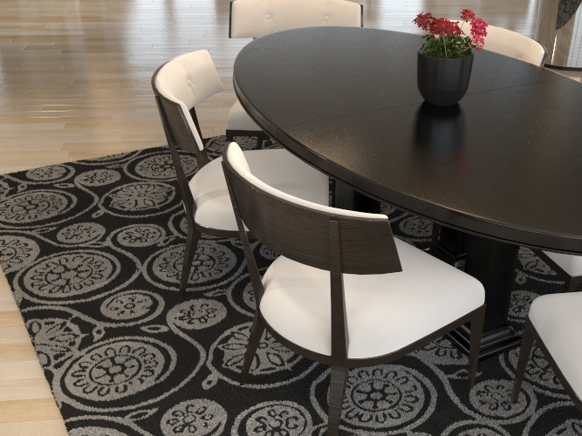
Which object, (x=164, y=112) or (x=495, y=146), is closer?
(x=495, y=146)

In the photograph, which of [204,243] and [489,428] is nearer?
[489,428]

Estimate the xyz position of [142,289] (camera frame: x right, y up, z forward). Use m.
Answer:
(-0.56, -0.27, 2.96)

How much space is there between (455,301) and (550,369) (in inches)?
22.5

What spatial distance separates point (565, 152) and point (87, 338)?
1688 millimetres

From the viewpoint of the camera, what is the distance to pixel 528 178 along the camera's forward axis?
80.8 inches

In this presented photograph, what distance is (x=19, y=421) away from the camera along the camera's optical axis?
2354 mm

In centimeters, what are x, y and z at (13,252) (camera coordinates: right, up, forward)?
(-112, -14, 322)

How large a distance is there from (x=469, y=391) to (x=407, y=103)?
3.18 ft

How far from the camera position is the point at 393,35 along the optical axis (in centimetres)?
334

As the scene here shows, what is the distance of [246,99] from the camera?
8.58 ft

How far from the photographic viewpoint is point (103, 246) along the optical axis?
3.26m

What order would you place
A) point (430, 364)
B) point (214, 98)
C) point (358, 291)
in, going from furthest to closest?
point (214, 98)
point (430, 364)
point (358, 291)

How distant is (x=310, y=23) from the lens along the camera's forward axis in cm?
381

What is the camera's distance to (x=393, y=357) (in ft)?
6.91

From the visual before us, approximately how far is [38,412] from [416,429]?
1.15 metres

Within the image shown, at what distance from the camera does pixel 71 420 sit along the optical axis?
233cm

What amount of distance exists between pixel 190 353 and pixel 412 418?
2.57ft

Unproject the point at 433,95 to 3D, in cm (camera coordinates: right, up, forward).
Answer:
(47, 40, 252)

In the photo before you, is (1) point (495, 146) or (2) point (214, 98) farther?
(2) point (214, 98)

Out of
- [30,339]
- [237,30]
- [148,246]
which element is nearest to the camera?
[30,339]

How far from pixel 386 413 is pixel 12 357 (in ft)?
4.16

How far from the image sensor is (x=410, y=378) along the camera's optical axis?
2466 millimetres
